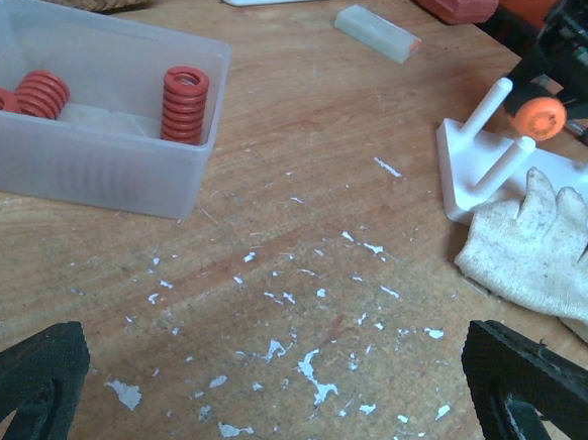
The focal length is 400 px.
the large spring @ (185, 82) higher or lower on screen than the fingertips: Higher.
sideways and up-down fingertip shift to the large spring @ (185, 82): 6.0 centimetres left, then 3.1 centimetres up.
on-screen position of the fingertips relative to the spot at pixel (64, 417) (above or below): Above.
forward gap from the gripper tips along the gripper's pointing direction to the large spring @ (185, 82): 19.9 centimetres.
